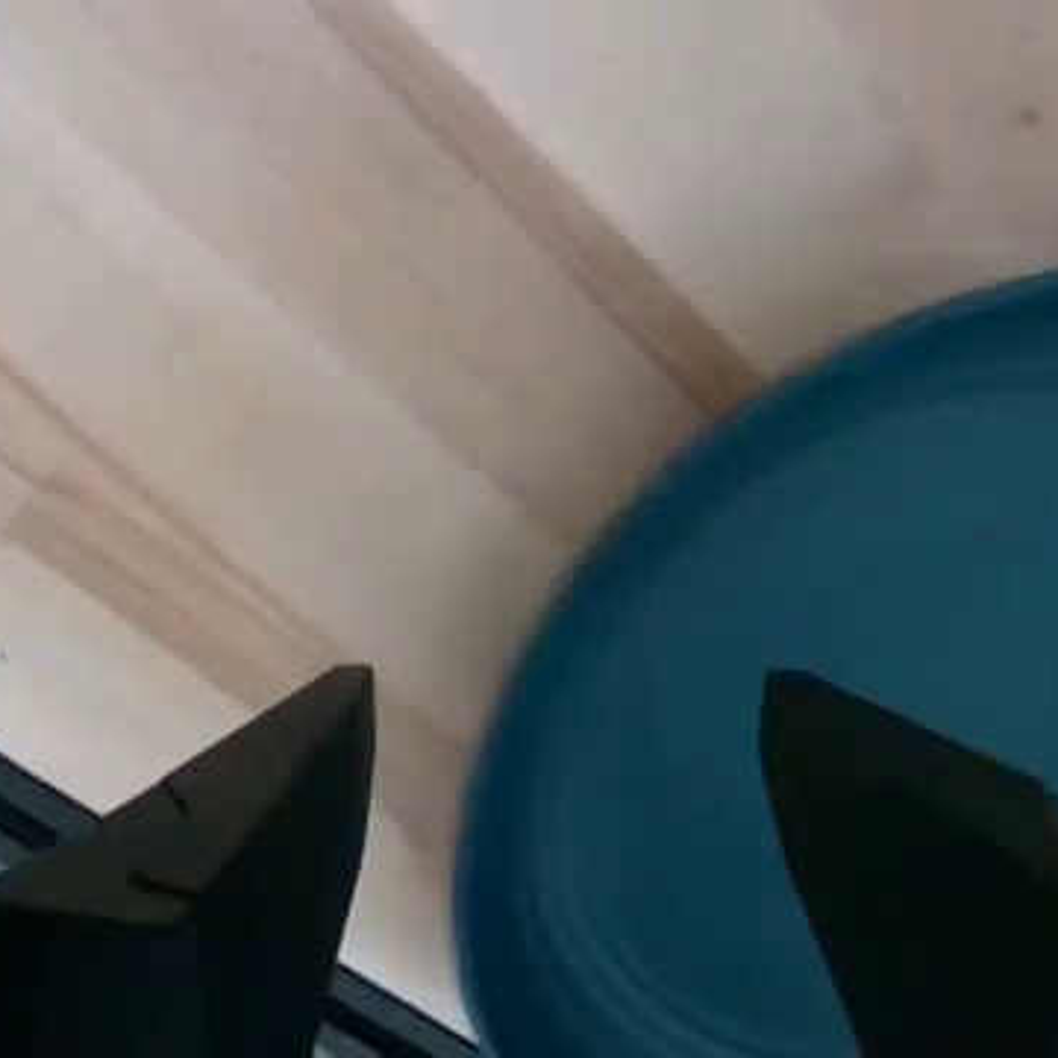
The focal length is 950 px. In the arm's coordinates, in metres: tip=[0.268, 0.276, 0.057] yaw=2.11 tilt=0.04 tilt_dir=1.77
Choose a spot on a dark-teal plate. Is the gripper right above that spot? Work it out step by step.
Dark-teal plate: pixel (1050, 524)
Where the gripper would land: (528, 517)
Error right in the image ≈ 0.095 m
Error up in the image ≈ -0.003 m
Image right, in the arm's axes = (cos(yaw), sin(yaw)) = (cos(2.11), sin(2.11)) = (-0.513, 0.858)
Image up, in the arm's axes = (-sin(yaw), cos(yaw)) = (-0.858, -0.513)
Move = error right * image right + error up * image up = 0.095 * (-0.513, 0.858) + (-0.003) * (-0.858, -0.513) = (-0.046, 0.083) m
New position = tip + move = (0.268, 0.276) + (-0.046, 0.083) = (0.222, 0.359) m
Distance to move = sqrt((-0.046)^2 + 0.083^2) = 0.095 m
Lined up (within 0.02 m)? 0.095 >= 0.02, so no
